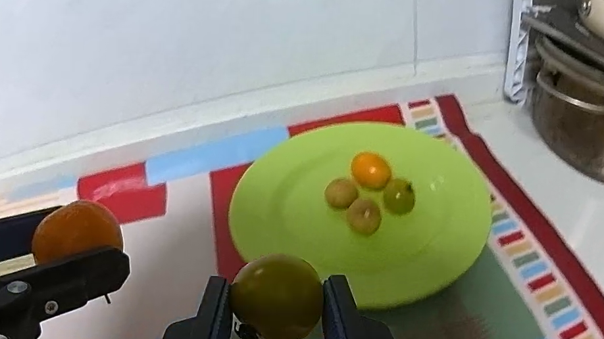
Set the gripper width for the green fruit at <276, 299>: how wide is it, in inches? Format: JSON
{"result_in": 1.0}

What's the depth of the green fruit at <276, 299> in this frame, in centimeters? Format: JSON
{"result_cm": 10.7}

